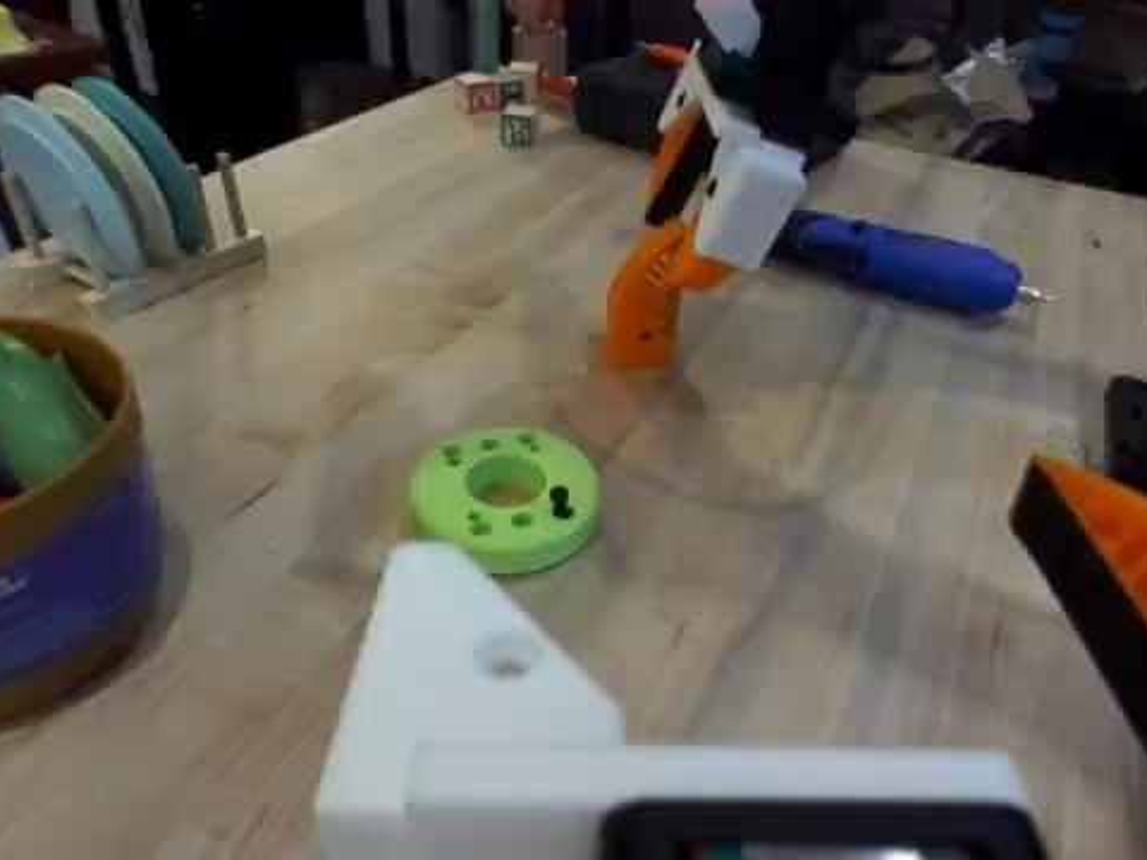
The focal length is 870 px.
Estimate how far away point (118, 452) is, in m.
0.298
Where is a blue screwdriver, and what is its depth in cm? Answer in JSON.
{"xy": [902, 259], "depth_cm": 61.6}
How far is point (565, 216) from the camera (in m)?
0.711
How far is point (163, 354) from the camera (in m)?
0.507
